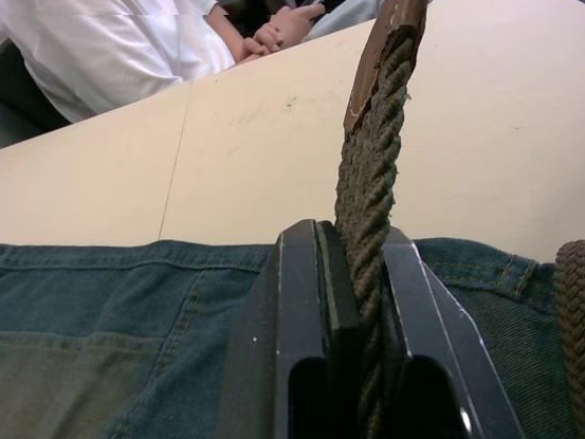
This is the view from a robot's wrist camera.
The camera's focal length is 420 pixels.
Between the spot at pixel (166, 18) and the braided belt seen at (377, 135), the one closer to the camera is the braided belt seen at (377, 135).
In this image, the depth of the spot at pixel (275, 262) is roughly 0.072 m.
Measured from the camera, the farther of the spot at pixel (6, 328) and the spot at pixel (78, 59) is the spot at pixel (78, 59).
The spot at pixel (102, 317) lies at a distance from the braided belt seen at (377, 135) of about 0.269 m.
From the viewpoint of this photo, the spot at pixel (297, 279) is 0.067 m away.
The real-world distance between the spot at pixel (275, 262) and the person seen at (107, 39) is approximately 0.710 m.
